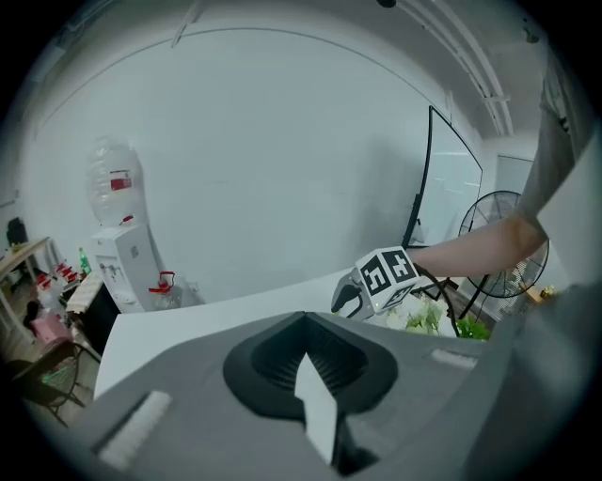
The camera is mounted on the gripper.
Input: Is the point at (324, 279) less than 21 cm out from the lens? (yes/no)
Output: no
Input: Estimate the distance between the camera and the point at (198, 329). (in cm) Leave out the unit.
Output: 24.4
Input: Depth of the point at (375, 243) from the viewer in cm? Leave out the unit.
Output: 106.8
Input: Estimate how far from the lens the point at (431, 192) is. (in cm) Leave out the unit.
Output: 63.1
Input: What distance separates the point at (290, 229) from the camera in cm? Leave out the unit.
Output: 86.0
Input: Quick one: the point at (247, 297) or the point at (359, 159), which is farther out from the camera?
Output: point at (359, 159)
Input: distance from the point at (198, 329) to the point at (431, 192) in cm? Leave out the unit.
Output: 115.6
